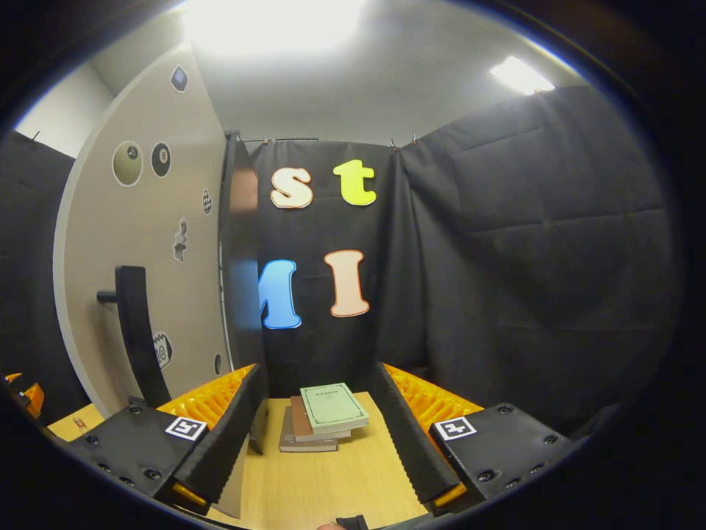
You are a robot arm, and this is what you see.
(1) Estimate how far the spot at pixel (496, 302) lies from the spot at pixel (199, 305) in the physical scene. Report lengths in inches. Roughly is fine.
Solution: 30 inches
(2) What depth would a depth sensor at the camera report for the spot at pixel (374, 175)? Report lengths in inches. Roughly is fine.
Solution: 39 inches
(3) Assess if the spot at pixel (302, 432) is at a larger distance from the camera than the spot at pixel (336, 314).
Solution: no
(4) How long would a straight line from the spot at pixel (336, 314) to the spot at pixel (302, 432) be? Report lengths in inches. Roughly is fine.
Solution: 20 inches
(5) What depth does the camera see the spot at pixel (247, 239) at? Report lengths in inches. Roughly is fine.
Solution: 20 inches
(6) The spot at pixel (265, 181) to the spot at pixel (247, 239), how far? Report lengths in inches. Roughly is fine.
Solution: 19 inches
(7) depth of the spot at pixel (199, 305)
Report lengths in inches. Roughly is fine.
Solution: 11 inches
(8) Can you tell me which is farther away, the spot at pixel (496, 302) or the spot at pixel (265, 181)?
Solution: the spot at pixel (265, 181)
